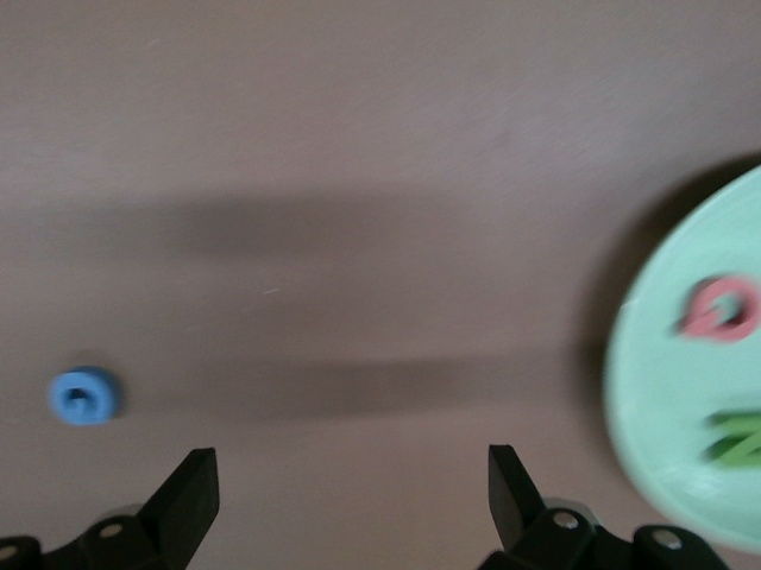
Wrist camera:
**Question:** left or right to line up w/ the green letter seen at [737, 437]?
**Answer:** Right

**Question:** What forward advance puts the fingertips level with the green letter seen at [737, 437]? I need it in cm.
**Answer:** 7 cm

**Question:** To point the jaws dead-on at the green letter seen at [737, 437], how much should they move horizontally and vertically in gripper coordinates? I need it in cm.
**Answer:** 20 cm to the right, then 3 cm down

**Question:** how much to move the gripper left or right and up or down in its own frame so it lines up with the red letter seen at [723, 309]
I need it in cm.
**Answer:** 18 cm to the right, then 4 cm up

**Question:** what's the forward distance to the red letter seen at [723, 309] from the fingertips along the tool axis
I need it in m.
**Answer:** 0.06 m

